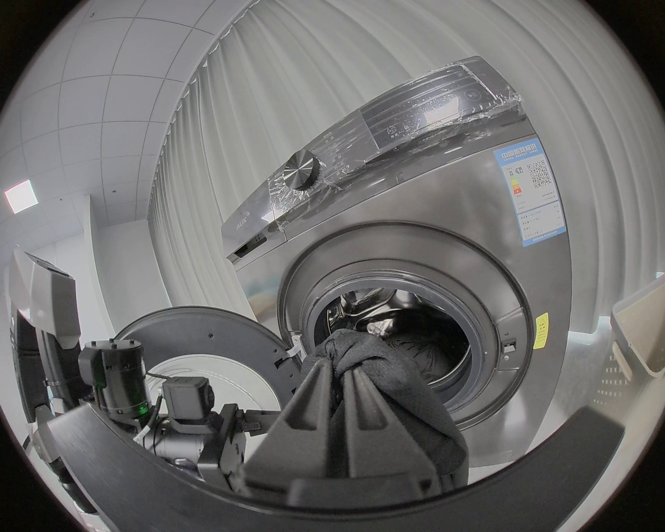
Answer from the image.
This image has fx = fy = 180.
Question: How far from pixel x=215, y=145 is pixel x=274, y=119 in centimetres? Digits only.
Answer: 55.5

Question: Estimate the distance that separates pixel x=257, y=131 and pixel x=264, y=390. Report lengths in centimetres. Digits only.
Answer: 112.3

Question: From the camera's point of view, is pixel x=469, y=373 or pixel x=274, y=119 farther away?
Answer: pixel x=274, y=119

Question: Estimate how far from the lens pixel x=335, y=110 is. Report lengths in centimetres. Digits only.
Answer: 65.3

